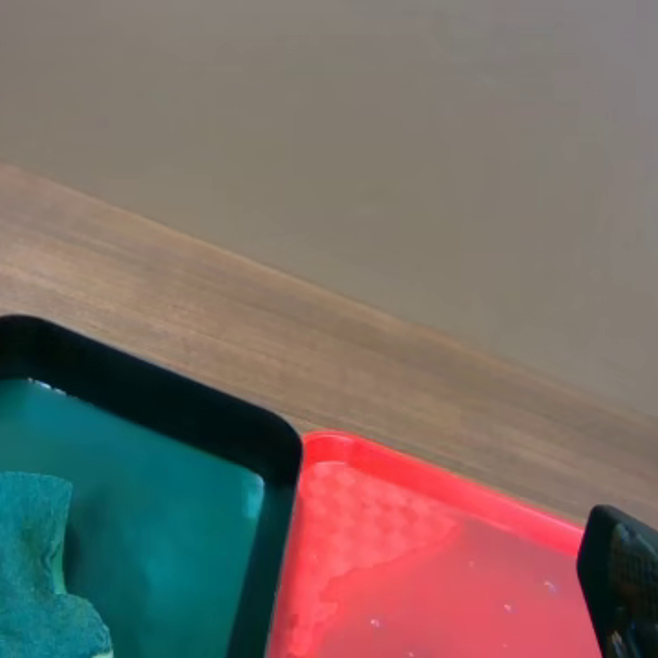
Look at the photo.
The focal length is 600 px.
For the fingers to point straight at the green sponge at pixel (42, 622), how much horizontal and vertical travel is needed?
left: 3 inches and down: 4 inches
